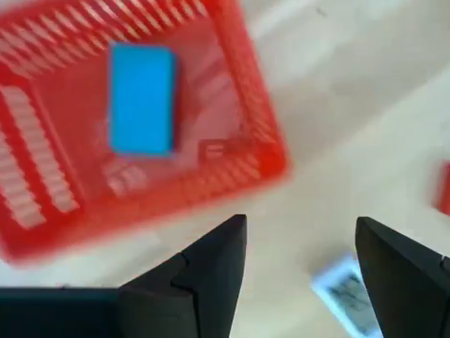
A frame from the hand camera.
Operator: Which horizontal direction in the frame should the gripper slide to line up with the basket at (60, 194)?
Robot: Left.
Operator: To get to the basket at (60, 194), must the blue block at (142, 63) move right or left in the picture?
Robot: Left.
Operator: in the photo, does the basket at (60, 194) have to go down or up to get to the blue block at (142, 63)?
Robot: Up.
